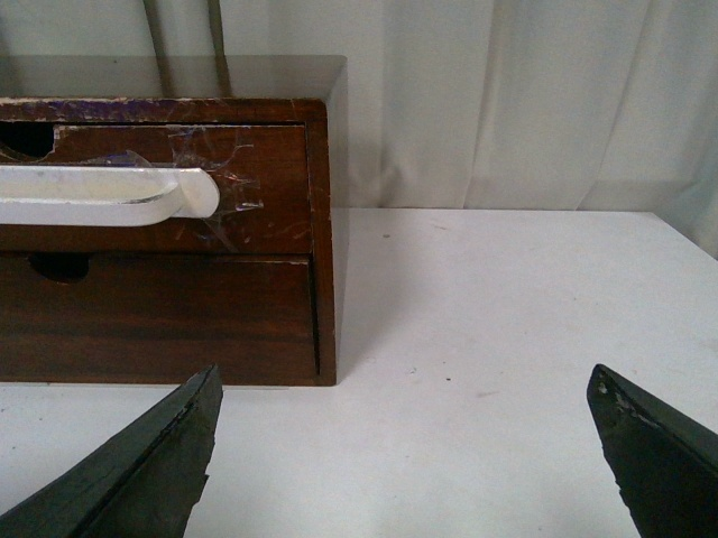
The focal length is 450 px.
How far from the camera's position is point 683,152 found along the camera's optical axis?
1.980 ft

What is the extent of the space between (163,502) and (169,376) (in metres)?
0.29

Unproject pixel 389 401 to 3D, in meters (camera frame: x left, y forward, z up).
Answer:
(-0.024, 0.343, -0.098)

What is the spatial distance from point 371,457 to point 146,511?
9.70 inches

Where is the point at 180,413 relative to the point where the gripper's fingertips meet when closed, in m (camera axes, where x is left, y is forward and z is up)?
(0.041, -0.019, -0.003)

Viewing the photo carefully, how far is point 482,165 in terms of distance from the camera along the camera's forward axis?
61.5 cm

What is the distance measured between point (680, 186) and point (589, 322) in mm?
350

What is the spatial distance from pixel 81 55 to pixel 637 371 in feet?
2.21

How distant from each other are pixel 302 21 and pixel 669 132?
495mm

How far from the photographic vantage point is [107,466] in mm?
69

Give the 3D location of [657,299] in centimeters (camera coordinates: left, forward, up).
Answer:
(-31.7, 46.9, -2.7)

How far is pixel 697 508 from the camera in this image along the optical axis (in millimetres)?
72

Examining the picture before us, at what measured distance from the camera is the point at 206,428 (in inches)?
3.63

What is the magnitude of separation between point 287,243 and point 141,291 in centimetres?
10.7

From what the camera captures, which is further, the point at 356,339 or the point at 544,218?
the point at 544,218

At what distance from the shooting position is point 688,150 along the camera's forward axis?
60.1cm

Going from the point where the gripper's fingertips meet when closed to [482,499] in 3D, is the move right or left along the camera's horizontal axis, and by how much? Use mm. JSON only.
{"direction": "right", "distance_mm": 69}

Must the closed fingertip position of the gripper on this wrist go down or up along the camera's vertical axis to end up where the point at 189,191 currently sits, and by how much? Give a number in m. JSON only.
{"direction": "up", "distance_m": 0.071}

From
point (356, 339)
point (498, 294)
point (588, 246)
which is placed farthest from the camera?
point (588, 246)

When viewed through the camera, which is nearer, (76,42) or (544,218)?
(76,42)

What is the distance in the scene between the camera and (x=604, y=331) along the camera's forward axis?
42.3 cm

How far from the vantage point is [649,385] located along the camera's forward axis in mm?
361

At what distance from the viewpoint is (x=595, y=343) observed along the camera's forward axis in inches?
16.05

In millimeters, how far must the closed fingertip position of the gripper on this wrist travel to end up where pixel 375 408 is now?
250

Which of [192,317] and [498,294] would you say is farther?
[498,294]

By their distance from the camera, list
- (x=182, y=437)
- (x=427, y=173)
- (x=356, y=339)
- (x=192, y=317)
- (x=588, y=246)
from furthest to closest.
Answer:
(x=427, y=173), (x=588, y=246), (x=356, y=339), (x=192, y=317), (x=182, y=437)

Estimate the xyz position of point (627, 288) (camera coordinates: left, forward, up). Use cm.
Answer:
(-29.4, 48.6, -1.6)
